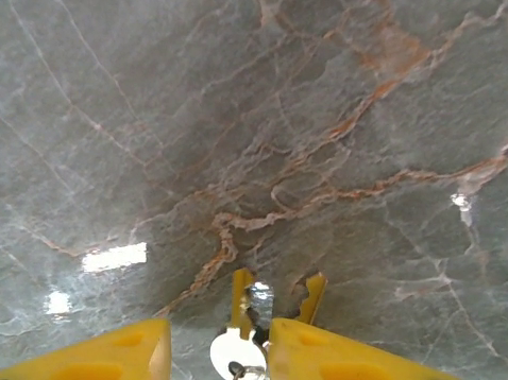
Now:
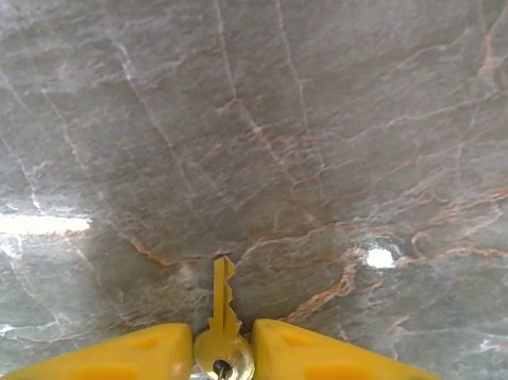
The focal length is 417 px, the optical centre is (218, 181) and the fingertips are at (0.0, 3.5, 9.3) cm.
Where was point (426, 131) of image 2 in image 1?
[238, 89]
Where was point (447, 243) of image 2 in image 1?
[308, 192]
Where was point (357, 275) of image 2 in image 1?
[235, 239]
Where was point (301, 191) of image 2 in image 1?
[153, 171]
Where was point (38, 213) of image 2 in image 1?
out of view
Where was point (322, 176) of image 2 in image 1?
[165, 153]
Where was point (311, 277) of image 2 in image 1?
[194, 248]
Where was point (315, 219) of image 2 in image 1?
[174, 193]
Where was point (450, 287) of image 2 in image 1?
[332, 236]
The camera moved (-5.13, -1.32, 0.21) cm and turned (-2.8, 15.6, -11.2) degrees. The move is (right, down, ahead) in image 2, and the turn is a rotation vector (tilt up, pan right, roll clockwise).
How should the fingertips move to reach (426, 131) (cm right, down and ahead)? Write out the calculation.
Match in image 1: (238, 89)
Lens distortion: small
With the camera's turn undone = (238, 89) rotated by (2.8, -15.6, 11.2) degrees = (144, 60)
Shift in x = 144 − 426 = -282 px
Pixels from centre = 144 − 218 = -74 px
Depth = (focal length × move right − pixels from centre × move ahead) / shift = (417 × (-5.13) − (-74) × 0.21) / (-282) = (-2139.21 − (-15.54)) / (-282) = -2123.67 / (-282) = 7.5 cm
Right of the camera = (x − centre x) × depth / focal length = (426 − 218) × 7.5 / 417 = 3.7 cm
Down from the camera = (y − centre y) × depth / focal length = (131 − 181) × 7.5 / 417 = -0.9 cm
From the fingertips = (right, down, depth) − fingertips = (3.7, -0.9, 7.5) − (0.0, 3.5, 9.3) = (3.7, -4.4, -1.8) cm
Would closing now pinch that exact spot? no
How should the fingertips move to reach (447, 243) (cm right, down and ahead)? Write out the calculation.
Match in image 1: (308, 192)
Lens distortion: small
With the camera's turn undone = (308, 192) rotated by (2.8, -15.6, 11.2) degrees = (192, 178)
Shift in x = 192 − 447 = -255 px
Pixels from centre = 192 − 218 = -26 px
Depth = (focal length × move right − pixels from centre × move ahead) / shift = (417 × (-5.13) − (-26) × 0.21) / (-255) = (-2139.21 − (-5.46)) / (-255) = -2133.75 / (-255) = 8.4 cm
Right of the camera = (x − centre x) × depth / focal length = (447 − 218) × 8.4 / 417 = 4.6 cm
Down from the camera = (y − centre y) × depth / focal length = (243 − 181) × 8.4 / 417 = 1.2 cm
From the fingertips = (right, down, depth) − fingertips = (4.6, 1.2, 8.4) − (0.0, 3.5, 9.3) = (4.6, -2.3, -0.9) cm
Would closing now pinch that exact spot? no
